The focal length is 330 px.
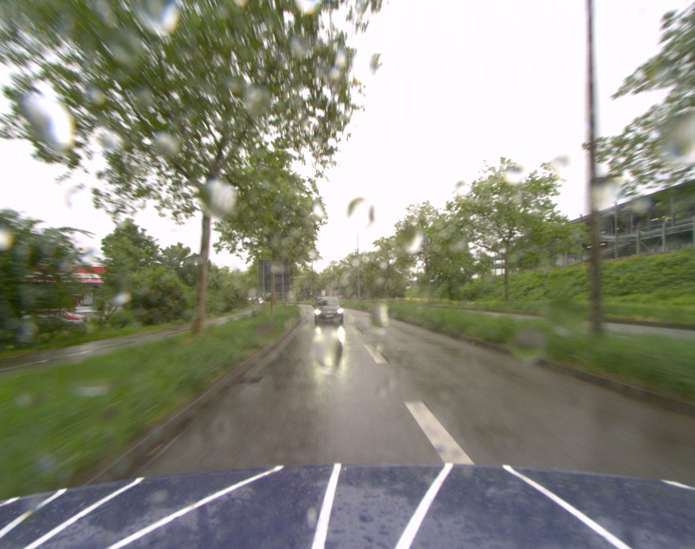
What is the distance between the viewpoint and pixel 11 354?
34.5ft

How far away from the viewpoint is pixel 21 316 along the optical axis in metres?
12.0

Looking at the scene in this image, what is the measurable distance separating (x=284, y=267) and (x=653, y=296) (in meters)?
32.4

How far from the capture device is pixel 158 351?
8241mm

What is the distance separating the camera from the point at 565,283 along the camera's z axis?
45.3 m

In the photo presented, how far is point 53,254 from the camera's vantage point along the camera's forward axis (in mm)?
11637

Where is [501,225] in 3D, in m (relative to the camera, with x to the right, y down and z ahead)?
(12.04, -3.79, 26.62)

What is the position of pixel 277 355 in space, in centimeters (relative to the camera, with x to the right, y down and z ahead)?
(-206, 240, 951)

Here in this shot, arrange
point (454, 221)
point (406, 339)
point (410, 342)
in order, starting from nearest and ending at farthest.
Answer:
point (410, 342) < point (406, 339) < point (454, 221)

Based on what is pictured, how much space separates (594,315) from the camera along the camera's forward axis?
20.6 ft

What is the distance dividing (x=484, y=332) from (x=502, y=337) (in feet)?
3.06

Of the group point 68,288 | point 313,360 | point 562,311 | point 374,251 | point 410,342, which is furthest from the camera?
point 374,251

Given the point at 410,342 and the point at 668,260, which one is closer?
the point at 410,342

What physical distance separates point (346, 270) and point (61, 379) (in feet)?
217

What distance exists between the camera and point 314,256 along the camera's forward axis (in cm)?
3849

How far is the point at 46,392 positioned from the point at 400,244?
38851 millimetres

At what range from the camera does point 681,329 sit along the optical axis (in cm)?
1163

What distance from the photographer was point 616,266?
39796 mm

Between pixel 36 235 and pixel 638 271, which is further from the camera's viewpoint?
pixel 638 271

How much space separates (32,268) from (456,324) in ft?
49.4

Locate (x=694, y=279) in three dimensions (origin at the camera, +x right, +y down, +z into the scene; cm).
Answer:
(2955, 53, 2905)

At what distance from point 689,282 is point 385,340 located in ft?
106

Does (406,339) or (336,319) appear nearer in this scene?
(406,339)
